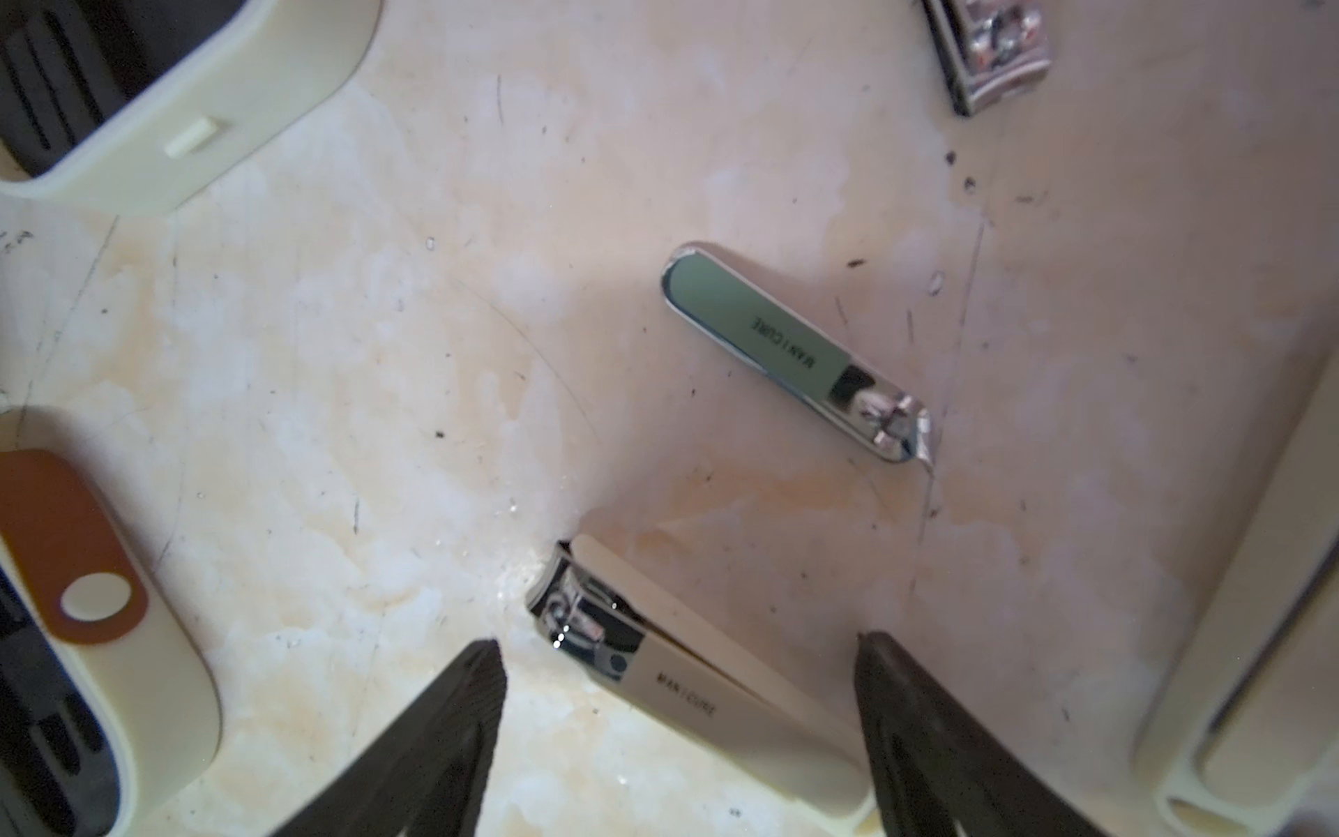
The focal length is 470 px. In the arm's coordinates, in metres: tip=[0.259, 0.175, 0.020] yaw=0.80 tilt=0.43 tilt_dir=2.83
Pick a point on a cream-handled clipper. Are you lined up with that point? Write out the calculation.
Cream-handled clipper: at (696, 697)
Spot straight below the gripper: (682, 648)
Offset right in the picture ≈ 0.003 m
Offset up in the picture ≈ -0.011 m
Picture right, in the arm's axes = (cos(yaw), sin(yaw)) = (cos(0.80), sin(0.80)) = (0.697, 0.717)
Picture up, in the arm's axes = (-sin(yaw), cos(yaw)) = (-0.717, 0.697)
Move = offset right · picture right + offset up · picture up = 0.003 · (0.697, 0.717) + (-0.011) · (-0.717, 0.697) = (0.010, -0.006) m
New position = tip + move = (0.259, 0.175) + (0.010, -0.006) = (0.269, 0.169) m
Length of the move = √(0.010² + (-0.006)²) = 0.012 m
Lined up (within 0.02 m)? 0.012 < 0.02, so yes
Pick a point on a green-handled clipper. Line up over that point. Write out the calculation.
Green-handled clipper: at (789, 354)
Spot straight below the gripper: (682, 648)
Offset right in the picture ≈ 0.022 m
Offset up in the picture ≈ 0.062 m
Picture right, in the arm's axes = (cos(yaw), sin(yaw)) = (cos(0.80), sin(0.80)) = (0.697, 0.717)
Picture up, in the arm's axes = (-sin(yaw), cos(yaw)) = (-0.717, 0.697)
Move = offset right · picture right + offset up · picture up = 0.022 · (0.697, 0.717) + 0.062 · (-0.717, 0.697) = (-0.029, 0.059) m
New position = tip + move = (0.259, 0.175) + (-0.029, 0.059) = (0.230, 0.234) m
Length of the move = √((-0.029)² + 0.059²) = 0.066 m
Already lined up (within 0.02 m)? 0.066 ≥ 0.02, so no
